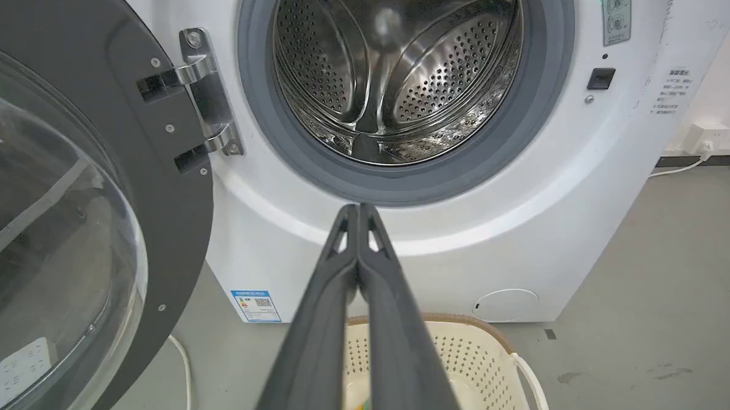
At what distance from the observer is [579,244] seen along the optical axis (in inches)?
16.93

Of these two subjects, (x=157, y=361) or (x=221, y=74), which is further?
(x=157, y=361)

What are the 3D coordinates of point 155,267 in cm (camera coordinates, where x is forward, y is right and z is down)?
(30.2, -21.4, 6.3)

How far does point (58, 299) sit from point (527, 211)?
527 millimetres

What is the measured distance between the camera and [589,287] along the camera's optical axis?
2.148ft

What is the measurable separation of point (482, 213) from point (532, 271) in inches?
5.63

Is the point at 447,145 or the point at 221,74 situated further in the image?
the point at 447,145

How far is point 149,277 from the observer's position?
0.297m

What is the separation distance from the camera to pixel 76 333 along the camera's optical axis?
0.275 meters

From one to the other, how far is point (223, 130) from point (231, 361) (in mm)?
472

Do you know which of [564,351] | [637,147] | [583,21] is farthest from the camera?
[564,351]

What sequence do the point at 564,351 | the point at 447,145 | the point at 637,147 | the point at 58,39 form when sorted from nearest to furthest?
1. the point at 58,39
2. the point at 637,147
3. the point at 447,145
4. the point at 564,351

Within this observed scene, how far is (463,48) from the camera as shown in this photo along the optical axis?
1.194ft

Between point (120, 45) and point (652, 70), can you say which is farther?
point (652, 70)

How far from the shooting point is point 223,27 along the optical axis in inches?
11.21

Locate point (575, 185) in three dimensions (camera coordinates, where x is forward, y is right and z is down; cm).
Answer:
(36.2, 25.5, -2.4)

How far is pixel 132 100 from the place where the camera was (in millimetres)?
241

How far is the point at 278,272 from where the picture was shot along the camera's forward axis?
49.3cm

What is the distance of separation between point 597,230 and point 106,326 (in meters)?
0.569

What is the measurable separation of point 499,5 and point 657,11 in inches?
5.50

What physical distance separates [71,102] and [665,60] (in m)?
0.510

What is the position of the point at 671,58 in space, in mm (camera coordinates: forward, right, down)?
(265, 291, -139)

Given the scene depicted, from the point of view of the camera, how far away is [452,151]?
0.432 m
